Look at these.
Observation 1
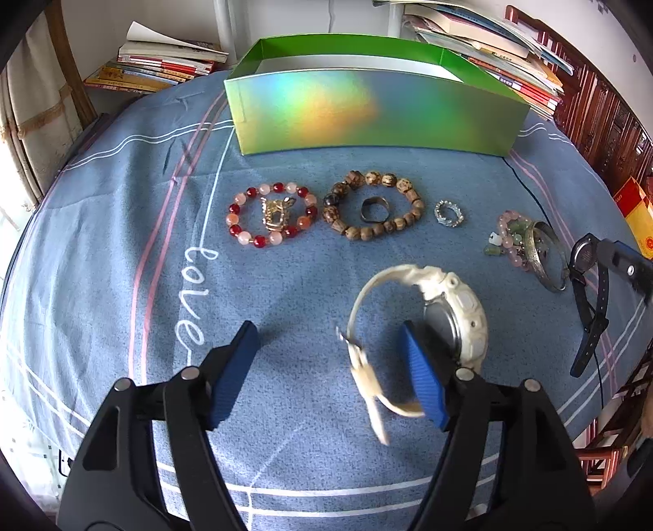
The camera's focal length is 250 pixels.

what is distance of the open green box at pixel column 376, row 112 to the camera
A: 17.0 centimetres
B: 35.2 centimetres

A

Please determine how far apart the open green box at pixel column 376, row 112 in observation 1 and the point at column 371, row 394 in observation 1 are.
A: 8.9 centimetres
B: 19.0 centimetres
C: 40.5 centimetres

B

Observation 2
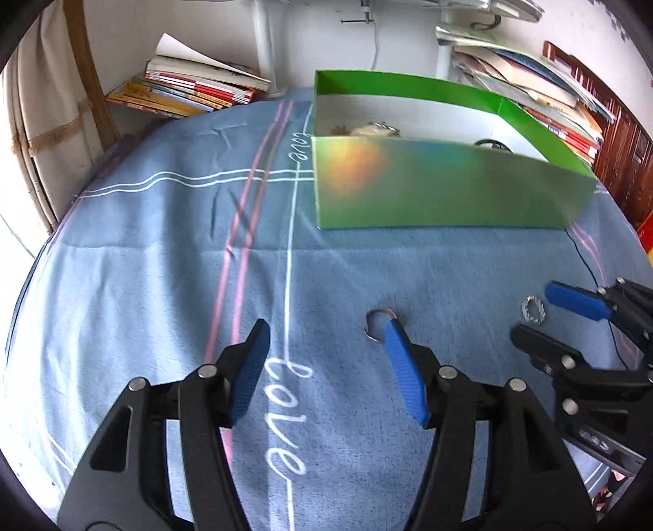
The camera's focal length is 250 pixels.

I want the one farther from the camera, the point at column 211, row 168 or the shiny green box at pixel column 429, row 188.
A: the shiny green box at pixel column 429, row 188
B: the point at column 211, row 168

B

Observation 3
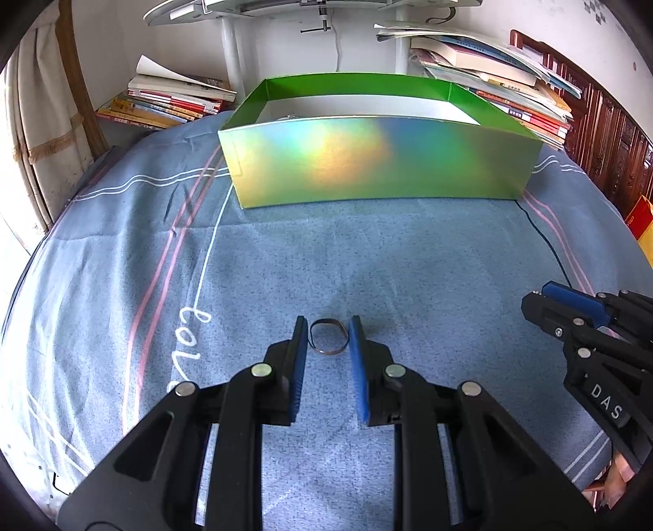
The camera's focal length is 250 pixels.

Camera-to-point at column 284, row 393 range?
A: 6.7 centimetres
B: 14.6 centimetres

A

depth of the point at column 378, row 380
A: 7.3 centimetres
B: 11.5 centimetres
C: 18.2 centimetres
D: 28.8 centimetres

A

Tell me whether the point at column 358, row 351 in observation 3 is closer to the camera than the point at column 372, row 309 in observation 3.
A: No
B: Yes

B

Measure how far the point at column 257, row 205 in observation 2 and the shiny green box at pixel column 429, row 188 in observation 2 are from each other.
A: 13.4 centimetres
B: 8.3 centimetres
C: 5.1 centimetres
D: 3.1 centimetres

A

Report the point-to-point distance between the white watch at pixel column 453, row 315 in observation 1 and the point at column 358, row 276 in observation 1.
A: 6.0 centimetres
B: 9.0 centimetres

A

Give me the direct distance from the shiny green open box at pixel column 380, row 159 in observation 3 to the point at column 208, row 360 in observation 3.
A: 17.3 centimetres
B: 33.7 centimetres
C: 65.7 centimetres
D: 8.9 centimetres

A

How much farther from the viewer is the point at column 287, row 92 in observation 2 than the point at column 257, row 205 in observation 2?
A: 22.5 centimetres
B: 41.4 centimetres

A

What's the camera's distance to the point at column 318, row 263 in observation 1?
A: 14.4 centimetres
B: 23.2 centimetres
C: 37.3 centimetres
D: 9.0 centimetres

A

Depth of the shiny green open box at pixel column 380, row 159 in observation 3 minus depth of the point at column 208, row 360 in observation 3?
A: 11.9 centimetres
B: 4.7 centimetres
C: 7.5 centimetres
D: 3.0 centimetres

B

